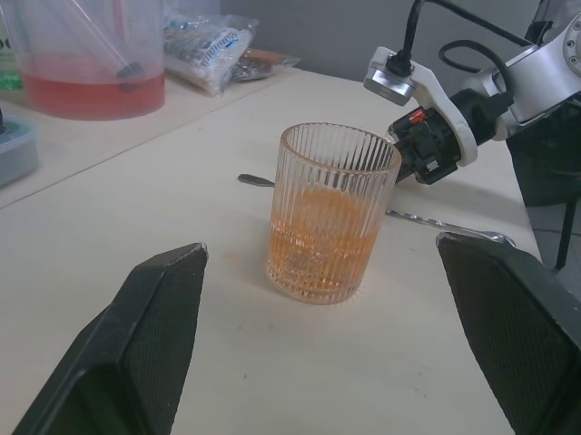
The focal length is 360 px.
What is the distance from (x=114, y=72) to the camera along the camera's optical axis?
0.40 m

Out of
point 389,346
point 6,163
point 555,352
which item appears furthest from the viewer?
point 6,163

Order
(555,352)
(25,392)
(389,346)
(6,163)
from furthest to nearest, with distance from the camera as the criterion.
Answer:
(6,163) > (389,346) > (25,392) > (555,352)

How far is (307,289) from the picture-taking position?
22.8 cm

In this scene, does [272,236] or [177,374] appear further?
[272,236]

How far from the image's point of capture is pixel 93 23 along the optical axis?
36.4 cm

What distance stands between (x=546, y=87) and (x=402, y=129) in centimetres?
11.4

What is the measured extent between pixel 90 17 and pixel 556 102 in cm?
44.2

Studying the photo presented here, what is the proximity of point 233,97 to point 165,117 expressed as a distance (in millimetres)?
132

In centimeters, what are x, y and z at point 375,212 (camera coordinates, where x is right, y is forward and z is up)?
(4.7, 20.2, 0.1)

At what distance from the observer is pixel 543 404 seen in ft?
0.20

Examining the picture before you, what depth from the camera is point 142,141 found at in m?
0.40

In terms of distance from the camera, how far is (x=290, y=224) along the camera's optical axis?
21.6cm

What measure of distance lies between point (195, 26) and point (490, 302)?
61.8cm

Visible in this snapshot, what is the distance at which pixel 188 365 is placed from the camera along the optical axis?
8.2cm

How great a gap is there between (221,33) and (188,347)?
0.54 metres

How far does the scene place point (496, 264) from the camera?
0.242ft

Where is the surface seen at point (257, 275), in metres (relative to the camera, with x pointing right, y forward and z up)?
(-0.024, 0.243, -0.041)

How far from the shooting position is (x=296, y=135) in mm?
223

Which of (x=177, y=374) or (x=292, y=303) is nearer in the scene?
(x=177, y=374)

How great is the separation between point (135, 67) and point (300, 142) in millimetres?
287

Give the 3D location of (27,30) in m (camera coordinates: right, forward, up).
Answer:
(-0.278, 0.369, 0.193)

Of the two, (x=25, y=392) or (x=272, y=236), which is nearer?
(x=25, y=392)
